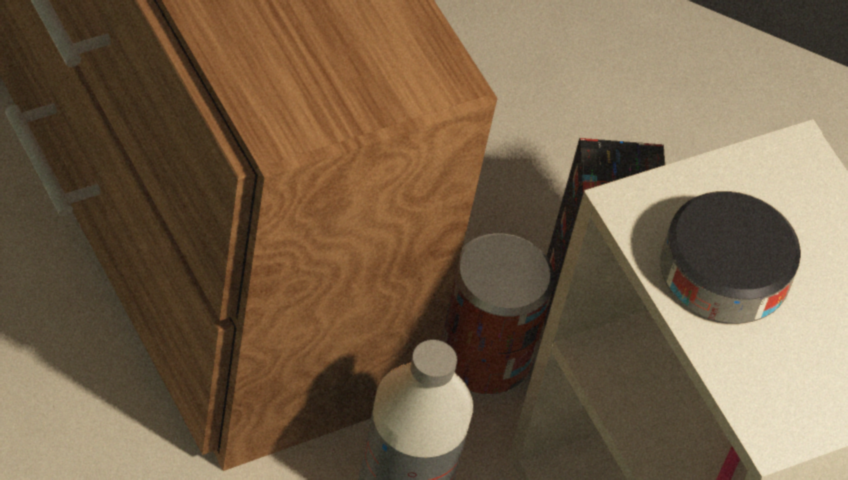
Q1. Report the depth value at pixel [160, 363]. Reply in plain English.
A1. About 2.09 meters.

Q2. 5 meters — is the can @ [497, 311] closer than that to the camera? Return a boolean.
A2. True

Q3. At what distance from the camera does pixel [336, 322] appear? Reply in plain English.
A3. Looks like 1.98 meters.

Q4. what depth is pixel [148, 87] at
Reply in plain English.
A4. Maybe 1.92 meters.

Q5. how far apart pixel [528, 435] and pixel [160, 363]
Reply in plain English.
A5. I get 0.27 meters.

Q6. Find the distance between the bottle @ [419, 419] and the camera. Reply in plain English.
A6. I'd estimate 1.96 meters.

